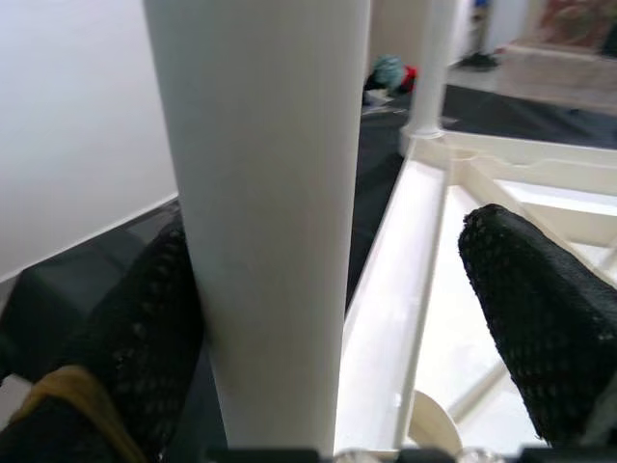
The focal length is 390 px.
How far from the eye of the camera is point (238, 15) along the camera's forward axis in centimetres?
5.0

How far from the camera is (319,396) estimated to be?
0.090 m

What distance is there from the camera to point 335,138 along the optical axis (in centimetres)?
6.2

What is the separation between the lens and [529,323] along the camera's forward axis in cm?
6.9

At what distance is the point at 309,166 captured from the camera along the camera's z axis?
6.1 centimetres

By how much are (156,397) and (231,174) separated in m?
0.038

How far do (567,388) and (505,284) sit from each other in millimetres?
21

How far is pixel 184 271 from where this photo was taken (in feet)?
0.250

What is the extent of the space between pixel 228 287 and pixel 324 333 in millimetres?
23

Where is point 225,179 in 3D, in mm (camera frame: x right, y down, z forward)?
(-13, -7, 61)

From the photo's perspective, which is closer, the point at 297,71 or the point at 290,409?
the point at 297,71

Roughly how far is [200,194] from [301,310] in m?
0.028

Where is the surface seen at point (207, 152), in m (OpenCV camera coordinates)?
(-0.016, -0.011, 0.060)

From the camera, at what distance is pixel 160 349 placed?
6.5 centimetres

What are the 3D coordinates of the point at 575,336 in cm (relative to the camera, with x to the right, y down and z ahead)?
(4.1, 1.7, 6.0)

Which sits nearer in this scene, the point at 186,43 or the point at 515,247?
the point at 186,43

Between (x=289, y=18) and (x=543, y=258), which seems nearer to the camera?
(x=289, y=18)

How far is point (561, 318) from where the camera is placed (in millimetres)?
63

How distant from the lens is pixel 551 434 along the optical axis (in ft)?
0.207

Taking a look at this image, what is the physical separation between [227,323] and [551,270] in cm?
6.0
